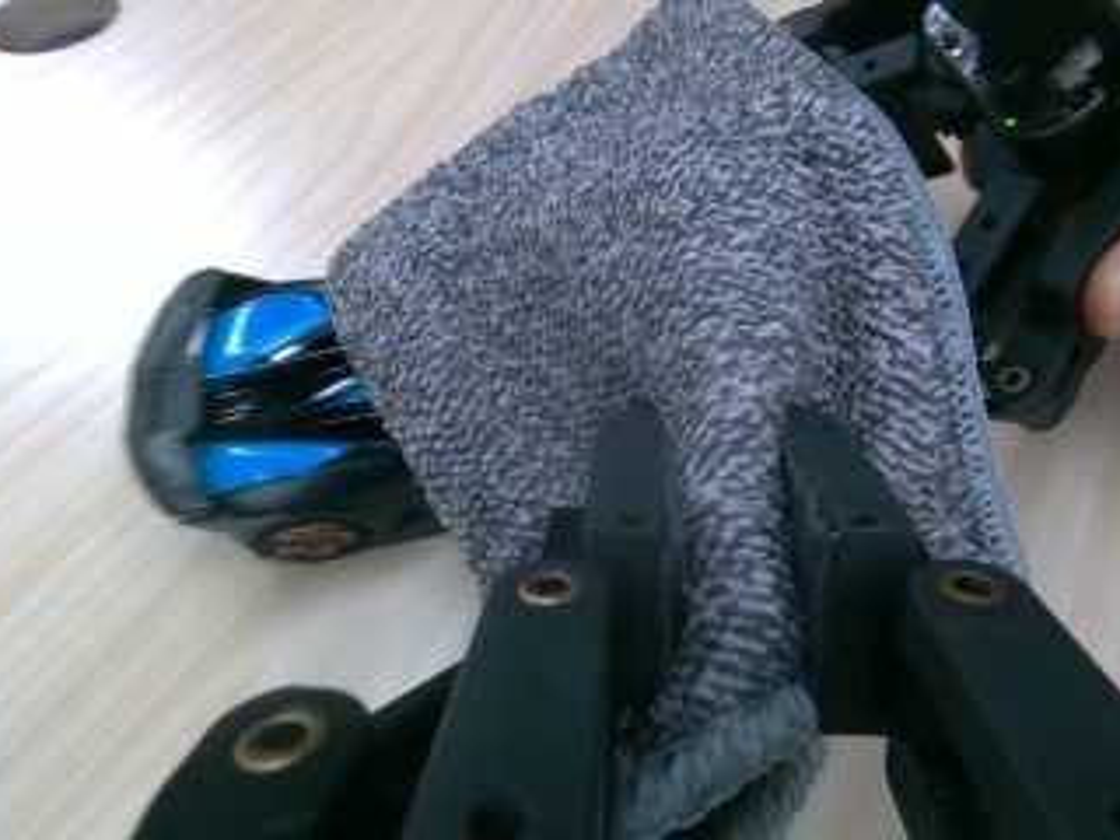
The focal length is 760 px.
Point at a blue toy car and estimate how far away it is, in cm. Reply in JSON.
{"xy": [267, 456], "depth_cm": 16.1}
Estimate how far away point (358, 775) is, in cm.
5.7
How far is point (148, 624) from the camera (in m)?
0.17
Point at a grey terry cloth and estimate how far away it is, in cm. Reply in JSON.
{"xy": [673, 250], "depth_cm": 10.0}
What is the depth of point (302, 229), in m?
0.24
